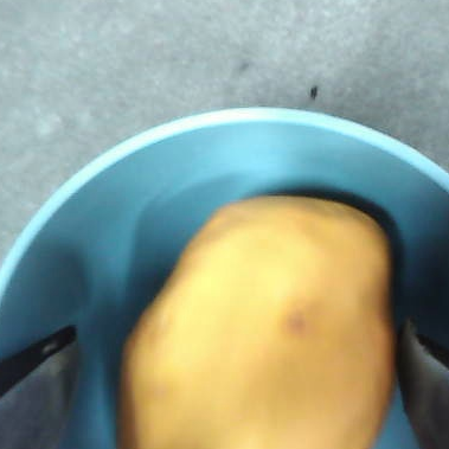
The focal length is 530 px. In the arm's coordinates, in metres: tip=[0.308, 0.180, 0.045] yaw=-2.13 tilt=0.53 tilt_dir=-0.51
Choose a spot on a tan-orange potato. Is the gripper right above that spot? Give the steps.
Tan-orange potato: at (258, 358)
Where the gripper would land: (239, 340)
Offset right in the picture ≈ 0.004 m
Offset up in the picture ≈ -0.002 m
Picture right, in the arm's axes = (cos(yaw), sin(yaw)) = (cos(-2.13), sin(-2.13)) = (-0.531, -0.848)
Picture up, in the arm's axes = (-sin(yaw), cos(yaw)) = (0.848, -0.531)
Move = offset right * picture right + offset up * picture up = 0.004 * (-0.531, -0.848) + (-0.002) * (0.848, -0.531) = (-0.004, -0.002) m
Goal = tip + move = (0.308, 0.180) + (-0.004, -0.002) = (0.304, 0.178) m
Distance to move = sqrt((-0.004)^2 + (-0.002)^2) = 0.004 m
Lined up (within 0.02 m)? 0.004 < 0.02, so yes
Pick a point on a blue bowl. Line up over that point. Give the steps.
Blue bowl: at (89, 229)
Where the gripper would land: (239, 340)
Offset right in the picture ≈ -0.037 m
Offset up in the picture ≈ 0.027 m
Picture right, in the arm's axes = (cos(yaw), sin(yaw)) = (cos(-2.13), sin(-2.13)) = (-0.531, -0.848)
Picture up, in the arm's axes = (-sin(yaw), cos(yaw)) = (0.848, -0.531)
Move = offset right * picture right + offset up * picture up = -0.037 * (-0.531, -0.848) + 0.027 * (0.848, -0.531) = (0.043, 0.017) m
Goal = tip + move = (0.308, 0.180) + (0.043, 0.017) = (0.351, 0.197) m
Distance to move = sqrt(0.043^2 + 0.017^2) = 0.046 m
Lined up already (within 0.02 m)? 0.046 >= 0.02, so no
